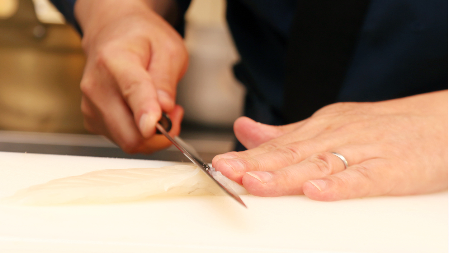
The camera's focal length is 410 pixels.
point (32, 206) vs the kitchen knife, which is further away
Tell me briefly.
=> The kitchen knife is more distant.
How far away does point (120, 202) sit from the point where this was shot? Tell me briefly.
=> Maybe 9.9 inches.
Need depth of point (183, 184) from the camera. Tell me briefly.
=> Somewhere near 10.5 inches.
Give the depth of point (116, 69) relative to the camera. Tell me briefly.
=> Close to 17.4 inches.
